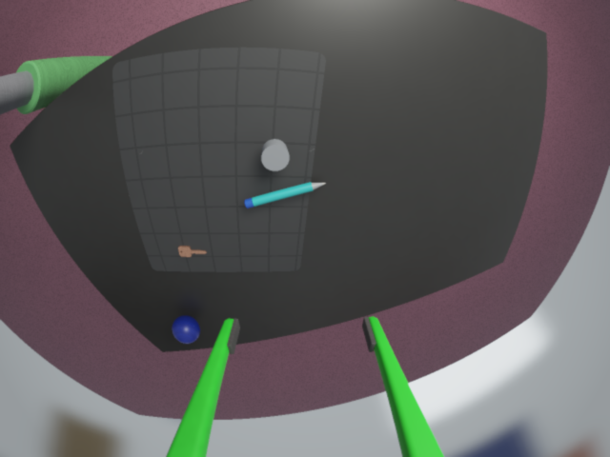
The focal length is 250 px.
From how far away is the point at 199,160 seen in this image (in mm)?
317

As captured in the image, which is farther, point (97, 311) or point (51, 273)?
point (97, 311)

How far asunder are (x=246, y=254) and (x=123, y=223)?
23.5 cm

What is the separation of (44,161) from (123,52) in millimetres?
250

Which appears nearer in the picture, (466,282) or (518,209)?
(518,209)

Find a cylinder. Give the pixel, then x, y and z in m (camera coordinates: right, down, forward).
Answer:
[274, 155], at (-0.038, -0.093, 0.304)

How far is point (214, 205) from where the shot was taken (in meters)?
0.362

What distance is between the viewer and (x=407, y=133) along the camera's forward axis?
34.2cm

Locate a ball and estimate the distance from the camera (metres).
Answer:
[186, 328], 0.461 metres

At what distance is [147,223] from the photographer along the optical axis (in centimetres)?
35.6

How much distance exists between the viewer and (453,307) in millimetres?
2043

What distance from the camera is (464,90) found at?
305 millimetres

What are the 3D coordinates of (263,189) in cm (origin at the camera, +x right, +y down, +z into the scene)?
(-6.2, -5.8, 36.1)

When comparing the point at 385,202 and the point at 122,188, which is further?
the point at 385,202

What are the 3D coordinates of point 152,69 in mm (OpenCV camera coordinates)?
(-199, -207, 229)

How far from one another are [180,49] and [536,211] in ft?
8.356

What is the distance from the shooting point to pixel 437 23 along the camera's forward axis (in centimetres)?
23.7

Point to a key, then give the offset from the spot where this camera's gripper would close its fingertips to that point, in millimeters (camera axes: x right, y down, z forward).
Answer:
(188,251), offset (-204, -6, 285)

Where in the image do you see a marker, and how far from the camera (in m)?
(281, 194), 0.356 m

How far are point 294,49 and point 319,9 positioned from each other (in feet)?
0.223

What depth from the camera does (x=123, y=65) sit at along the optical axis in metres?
0.212
